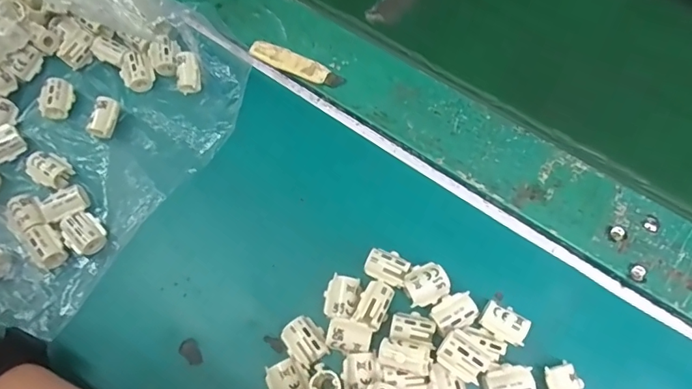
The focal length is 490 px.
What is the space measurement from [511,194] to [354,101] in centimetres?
10.7

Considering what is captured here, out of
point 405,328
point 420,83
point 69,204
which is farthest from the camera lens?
point 420,83

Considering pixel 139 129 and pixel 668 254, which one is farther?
pixel 139 129

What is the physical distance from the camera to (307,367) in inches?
9.49

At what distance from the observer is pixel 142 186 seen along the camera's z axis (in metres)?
0.271

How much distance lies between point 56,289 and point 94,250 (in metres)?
0.028

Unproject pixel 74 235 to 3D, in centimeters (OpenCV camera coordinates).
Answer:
(-14.4, 2.2, 26.3)

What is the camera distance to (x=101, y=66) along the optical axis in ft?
1.009

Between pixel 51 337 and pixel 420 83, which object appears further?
pixel 420 83

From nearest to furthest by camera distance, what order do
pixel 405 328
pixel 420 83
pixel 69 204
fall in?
pixel 405 328 < pixel 69 204 < pixel 420 83

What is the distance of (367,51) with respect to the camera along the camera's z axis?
310 mm

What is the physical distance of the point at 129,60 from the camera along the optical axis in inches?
11.64

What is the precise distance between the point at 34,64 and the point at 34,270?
0.130 m

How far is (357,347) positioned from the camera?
24.0 cm

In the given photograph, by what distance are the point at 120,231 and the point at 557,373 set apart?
0.234m

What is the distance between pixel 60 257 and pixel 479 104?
0.252 meters

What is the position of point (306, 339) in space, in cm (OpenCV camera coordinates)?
(-1.9, 7.1, 24.2)

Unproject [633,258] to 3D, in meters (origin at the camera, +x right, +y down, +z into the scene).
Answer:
(0.150, 0.034, 0.259)

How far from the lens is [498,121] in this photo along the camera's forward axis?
292mm

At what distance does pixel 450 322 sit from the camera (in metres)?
0.242

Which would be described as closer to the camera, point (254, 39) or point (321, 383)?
point (321, 383)

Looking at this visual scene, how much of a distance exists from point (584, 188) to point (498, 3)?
0.459ft

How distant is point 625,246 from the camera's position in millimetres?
261
